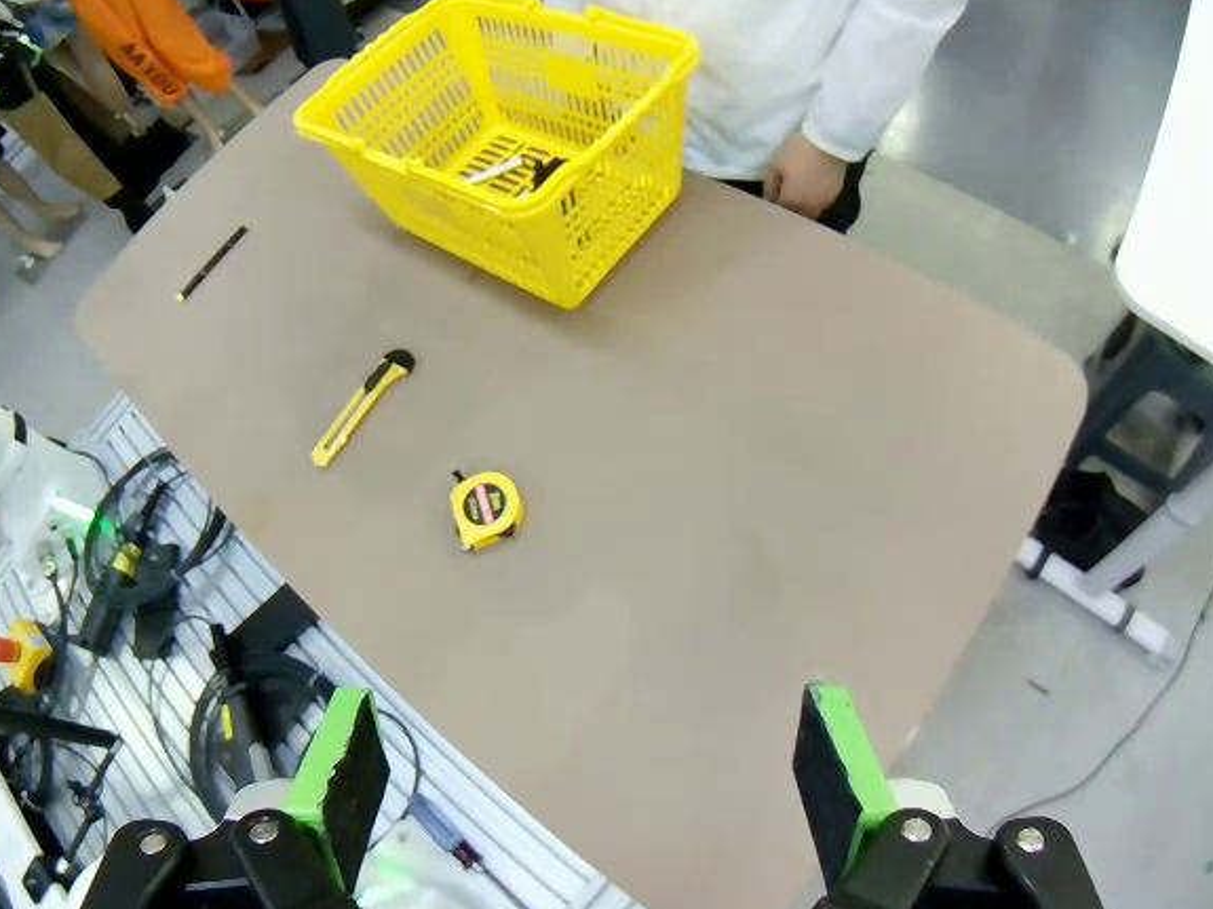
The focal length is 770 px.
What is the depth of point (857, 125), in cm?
72.8
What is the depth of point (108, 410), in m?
1.048
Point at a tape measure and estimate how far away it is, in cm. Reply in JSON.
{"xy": [486, 500], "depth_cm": 64.7}
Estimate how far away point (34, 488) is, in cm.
85.1
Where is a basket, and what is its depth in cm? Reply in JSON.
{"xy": [509, 127], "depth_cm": 86.7}
